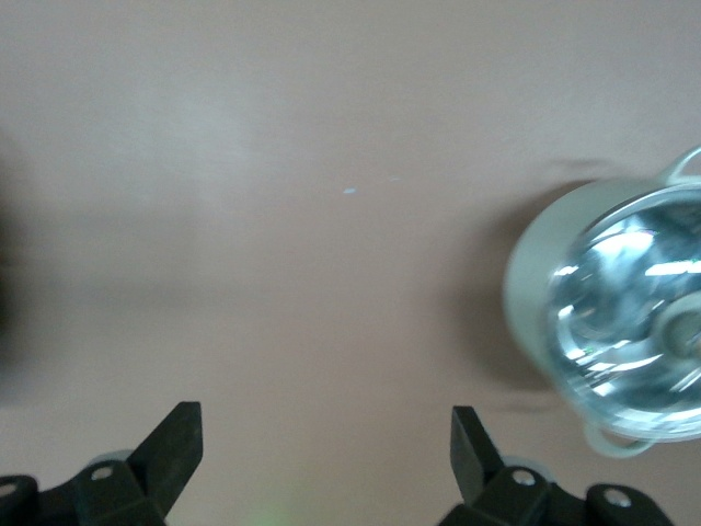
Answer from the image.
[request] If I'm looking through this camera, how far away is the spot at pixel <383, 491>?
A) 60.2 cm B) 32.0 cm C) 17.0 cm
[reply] A) 60.2 cm
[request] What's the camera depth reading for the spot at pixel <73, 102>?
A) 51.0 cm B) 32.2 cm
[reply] A) 51.0 cm
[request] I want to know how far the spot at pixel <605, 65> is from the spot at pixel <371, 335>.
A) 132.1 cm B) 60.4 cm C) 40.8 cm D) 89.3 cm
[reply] C) 40.8 cm
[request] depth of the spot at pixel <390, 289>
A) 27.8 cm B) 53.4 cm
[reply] B) 53.4 cm
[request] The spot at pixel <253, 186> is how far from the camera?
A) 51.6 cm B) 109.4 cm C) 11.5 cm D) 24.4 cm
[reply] A) 51.6 cm
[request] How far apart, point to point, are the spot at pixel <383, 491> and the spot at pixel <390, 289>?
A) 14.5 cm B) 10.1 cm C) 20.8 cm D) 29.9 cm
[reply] D) 29.9 cm
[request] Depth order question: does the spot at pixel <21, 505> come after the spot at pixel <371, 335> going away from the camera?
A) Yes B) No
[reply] B) No
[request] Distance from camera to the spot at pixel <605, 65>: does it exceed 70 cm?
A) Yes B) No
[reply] B) No
